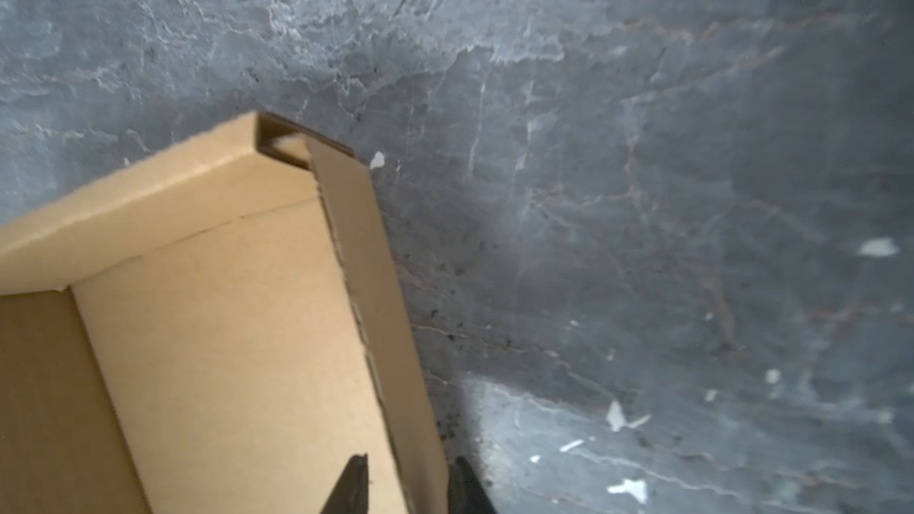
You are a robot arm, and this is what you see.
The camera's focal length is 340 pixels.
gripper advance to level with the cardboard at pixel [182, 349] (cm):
5
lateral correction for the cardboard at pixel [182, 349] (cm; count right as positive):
-10
